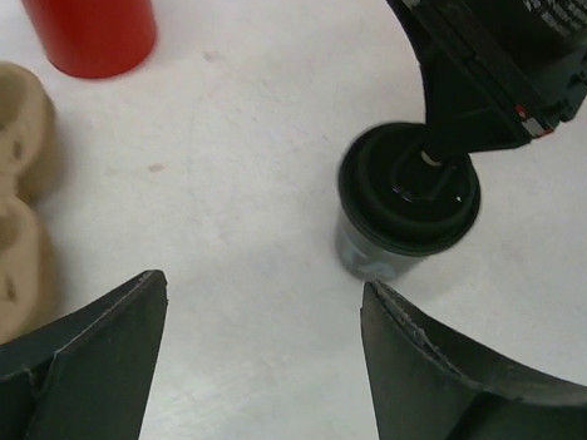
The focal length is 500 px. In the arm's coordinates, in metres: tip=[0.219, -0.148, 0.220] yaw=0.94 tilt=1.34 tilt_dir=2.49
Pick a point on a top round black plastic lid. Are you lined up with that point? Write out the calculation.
Top round black plastic lid: pixel (413, 207)
Spot straight below the gripper: (248, 388)
Offset right in the image ≈ 0.088 m
Offset up in the image ≈ 0.086 m
Image right, in the arm's axes = (cos(yaw), sin(yaw)) = (cos(0.94), sin(0.94)) = (0.590, 0.808)
Image up, in the arm's axes = (-sin(yaw), cos(yaw)) = (-0.808, 0.590)
Move = offset right × image right + offset up × image up = 0.088 × (0.590, 0.808) + 0.086 × (-0.808, 0.590) = (-0.018, 0.122) m
New position = tip + move = (0.219, -0.148) + (-0.018, 0.122) = (0.201, -0.026) m
Distance to move = √((-0.018)² + 0.122²) = 0.123 m
Lined up (within 0.02 m)? 0.123 ≥ 0.02, so no
